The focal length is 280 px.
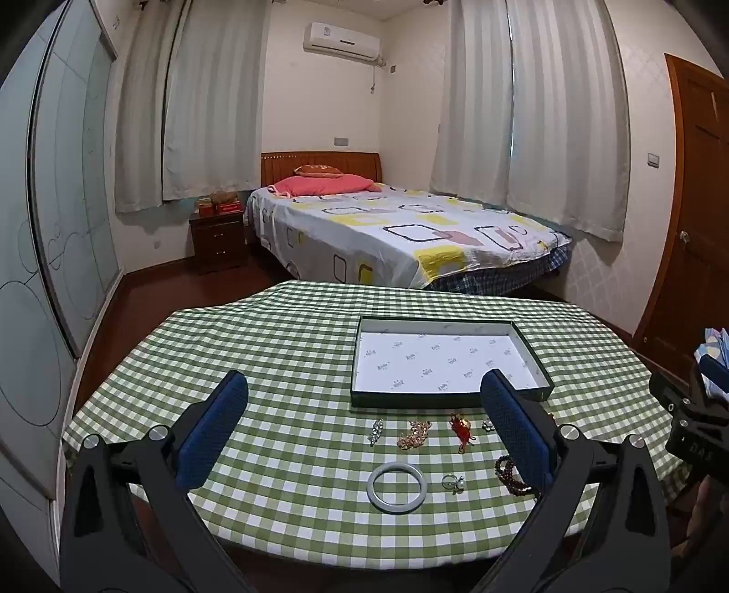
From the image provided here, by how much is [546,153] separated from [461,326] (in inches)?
66.01

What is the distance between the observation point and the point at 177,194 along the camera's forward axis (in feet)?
6.051

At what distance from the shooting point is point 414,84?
2.244m

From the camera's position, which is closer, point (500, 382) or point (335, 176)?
point (500, 382)

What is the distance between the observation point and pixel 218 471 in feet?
0.863

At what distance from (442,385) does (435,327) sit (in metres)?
0.153

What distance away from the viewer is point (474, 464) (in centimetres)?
29.3

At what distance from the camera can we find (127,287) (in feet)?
5.824

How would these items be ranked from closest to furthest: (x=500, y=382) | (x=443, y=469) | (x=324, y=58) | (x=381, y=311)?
(x=500, y=382) < (x=443, y=469) < (x=381, y=311) < (x=324, y=58)

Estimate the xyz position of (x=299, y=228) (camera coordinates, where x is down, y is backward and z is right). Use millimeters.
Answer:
(-353, -1444, -351)

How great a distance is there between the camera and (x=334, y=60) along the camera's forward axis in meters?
2.221

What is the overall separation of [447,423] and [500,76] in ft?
7.585

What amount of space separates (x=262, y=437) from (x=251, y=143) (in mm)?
2466

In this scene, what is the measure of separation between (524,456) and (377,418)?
0.326m

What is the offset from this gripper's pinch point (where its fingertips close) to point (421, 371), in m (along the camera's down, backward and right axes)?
(0.097, -0.332, 0.097)

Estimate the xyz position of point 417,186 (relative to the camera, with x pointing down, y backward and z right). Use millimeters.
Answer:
(-1077, -2641, 522)

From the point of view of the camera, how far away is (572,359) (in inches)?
18.55

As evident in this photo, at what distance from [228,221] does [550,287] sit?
2.520 meters

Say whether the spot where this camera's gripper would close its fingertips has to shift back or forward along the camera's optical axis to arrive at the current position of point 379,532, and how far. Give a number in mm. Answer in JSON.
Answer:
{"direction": "forward", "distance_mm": 86}

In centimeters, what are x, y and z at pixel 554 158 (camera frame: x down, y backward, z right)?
(-89.1, -138.0, 124.6)

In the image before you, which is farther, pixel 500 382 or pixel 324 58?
pixel 324 58

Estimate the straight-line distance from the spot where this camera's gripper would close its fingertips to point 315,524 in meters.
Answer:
0.234

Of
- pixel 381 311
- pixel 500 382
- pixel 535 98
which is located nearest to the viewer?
pixel 500 382

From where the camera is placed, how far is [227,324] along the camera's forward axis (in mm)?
567

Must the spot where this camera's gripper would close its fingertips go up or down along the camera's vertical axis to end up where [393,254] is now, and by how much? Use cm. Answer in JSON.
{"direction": "up", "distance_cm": 15.9}

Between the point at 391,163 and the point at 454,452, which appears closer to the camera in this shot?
the point at 454,452

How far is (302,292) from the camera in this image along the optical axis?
0.768m
